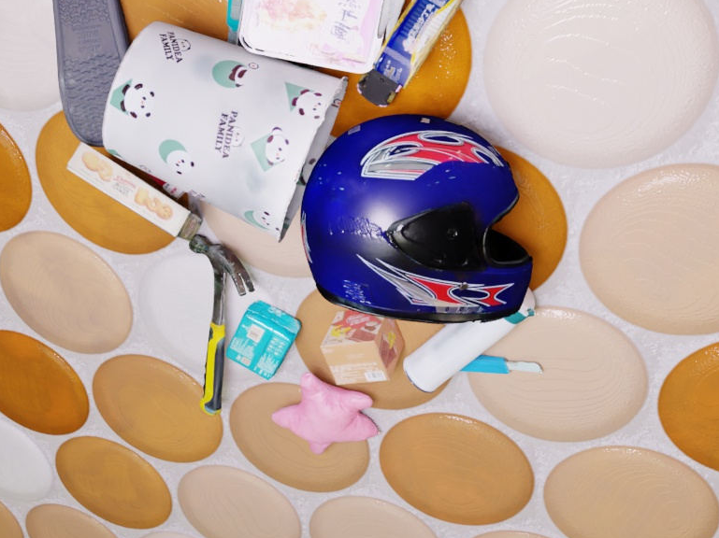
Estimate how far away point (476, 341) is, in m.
1.228
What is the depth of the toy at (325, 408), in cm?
145.9
